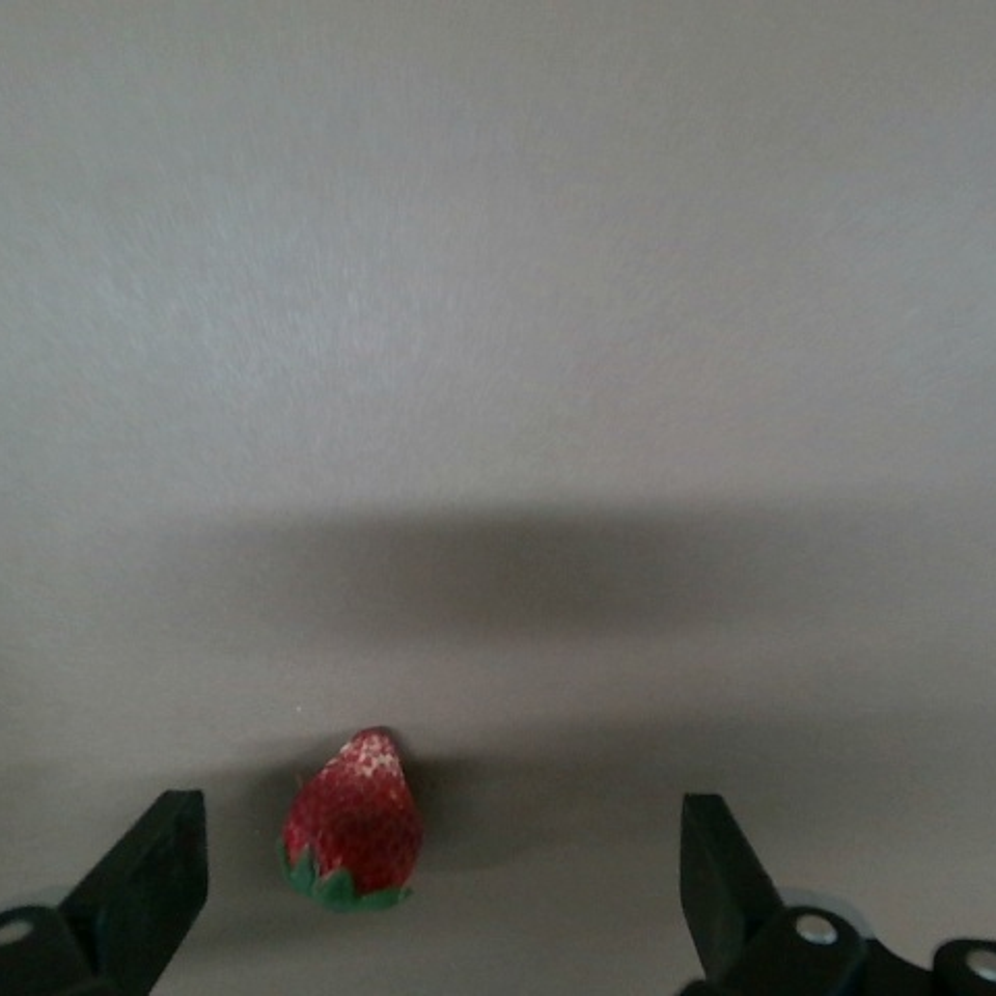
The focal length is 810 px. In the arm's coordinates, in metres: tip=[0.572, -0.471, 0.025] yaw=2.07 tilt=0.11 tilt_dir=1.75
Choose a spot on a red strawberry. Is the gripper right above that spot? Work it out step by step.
Red strawberry: at (349, 841)
Spot straight below the gripper: (441, 755)
Gap right in the image ≈ -0.021 m
Gap up in the image ≈ -0.009 m
Image right, in the arm's axes = (cos(yaw), sin(yaw)) = (cos(2.07), sin(2.07)) = (-0.479, 0.878)
Image up, in the arm's axes = (-sin(yaw), cos(yaw)) = (-0.878, -0.479)
Move = gap right * image right + gap up * image up = -0.021 * (-0.479, 0.878) + (-0.009) * (-0.878, -0.479) = (0.018, -0.014) m
Target = tip + move = (0.572, -0.471) + (0.018, -0.014) = (0.590, -0.485) m
Distance to move = sqrt(0.018^2 + (-0.014)^2) = 0.023 m
Lined up (within 0.02 m)? 0.023 >= 0.02, so no
